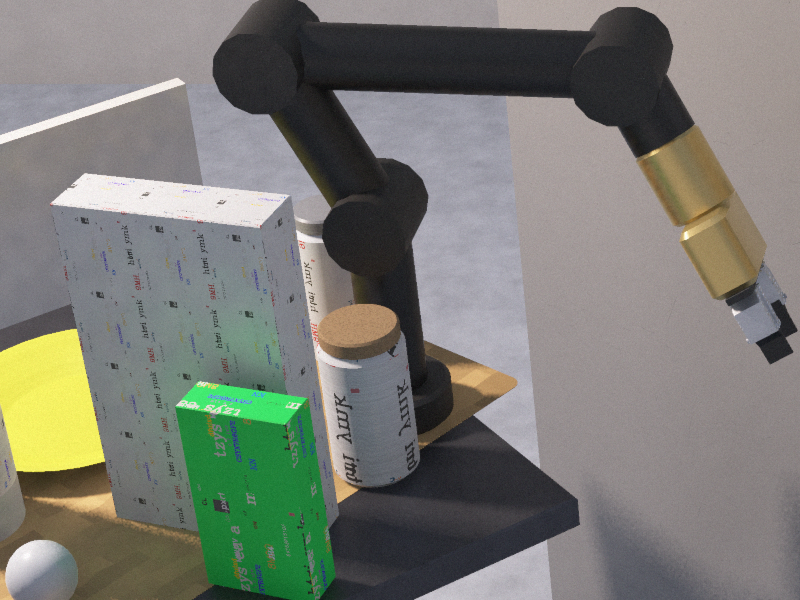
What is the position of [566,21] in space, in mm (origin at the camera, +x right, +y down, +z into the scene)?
(167, -279, 2162)

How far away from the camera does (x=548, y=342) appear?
2.439 m

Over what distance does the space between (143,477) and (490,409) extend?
159.2 cm

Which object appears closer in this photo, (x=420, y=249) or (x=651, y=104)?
(x=651, y=104)

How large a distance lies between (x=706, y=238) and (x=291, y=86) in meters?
0.350

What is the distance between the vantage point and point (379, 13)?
171.01 inches

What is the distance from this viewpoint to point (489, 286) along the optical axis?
365.5 centimetres

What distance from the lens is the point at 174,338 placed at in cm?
168.0

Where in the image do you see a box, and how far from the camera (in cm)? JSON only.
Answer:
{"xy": [256, 490], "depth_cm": 164.1}

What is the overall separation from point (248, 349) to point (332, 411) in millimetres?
148

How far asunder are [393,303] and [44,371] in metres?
0.385

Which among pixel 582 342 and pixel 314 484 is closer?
pixel 314 484

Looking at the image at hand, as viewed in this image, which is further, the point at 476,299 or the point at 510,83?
the point at 476,299

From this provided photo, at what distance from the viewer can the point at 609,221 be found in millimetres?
2223

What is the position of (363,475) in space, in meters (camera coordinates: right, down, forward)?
(-0.030, 0.146, 1.795)

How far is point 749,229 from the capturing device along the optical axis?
1773 millimetres

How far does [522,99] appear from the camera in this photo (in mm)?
2298

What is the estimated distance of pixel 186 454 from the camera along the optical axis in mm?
1653
